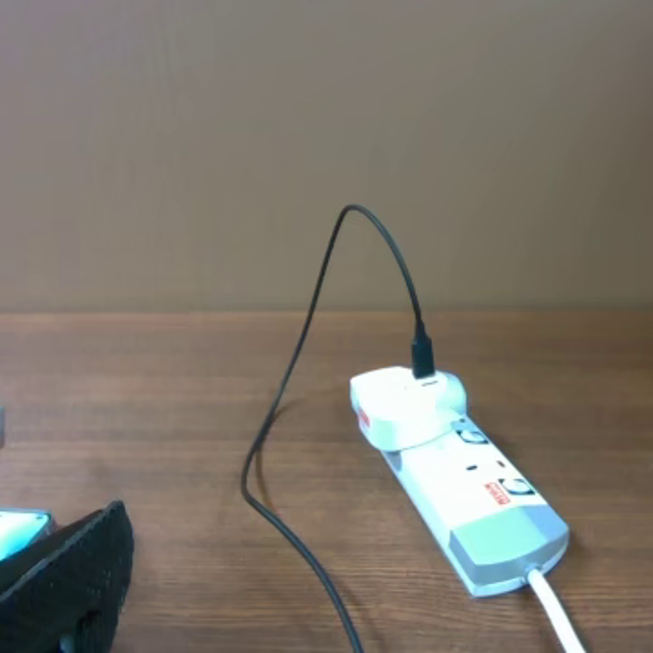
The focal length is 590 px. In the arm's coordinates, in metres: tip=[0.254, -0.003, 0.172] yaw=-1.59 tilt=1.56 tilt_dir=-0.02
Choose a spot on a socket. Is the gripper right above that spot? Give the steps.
Socket: pixel (458, 481)
Where the gripper would land: below the image
Error right in the image ≈ 0.025 m
Error up in the image ≈ 0.207 m
Image right, in the arm's axes = (cos(yaw), sin(yaw)) = (cos(-1.59), sin(-1.59)) = (-0.019, -1.000)
Image up, in the arm's axes = (-sin(yaw), cos(yaw)) = (1.000, -0.019)
Move = error right × image right + error up × image up = 0.025 × (-0.019, -1.000) + 0.207 × (1.000, -0.019) = (0.207, -0.029) m
Target = tip + move = (0.254, -0.003) + (0.207, -0.029) = (0.461, -0.032) m
Length of the move = √(0.207² + (-0.029)²) = 0.209 m
Lined up (within 0.02 m)? 0.209 ≥ 0.02, so no
